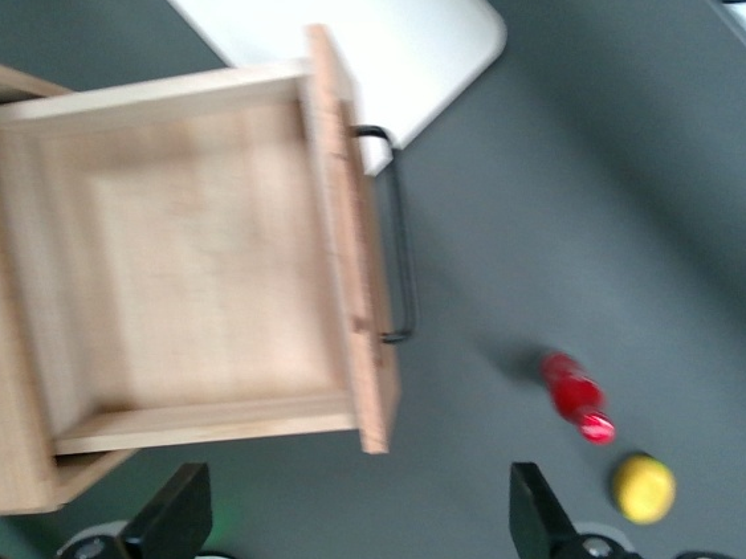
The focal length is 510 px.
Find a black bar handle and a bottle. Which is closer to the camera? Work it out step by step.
Black bar handle: at (373, 131), depth ~ 38.2 cm
Bottle: at (579, 399), depth ~ 51.2 cm
Compare the depths: 38.2 < 51.2
Closer: black bar handle
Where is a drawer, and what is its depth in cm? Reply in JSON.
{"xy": [175, 257], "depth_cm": 47.4}
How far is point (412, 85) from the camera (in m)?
0.623
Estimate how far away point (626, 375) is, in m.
0.644
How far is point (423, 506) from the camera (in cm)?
70.8
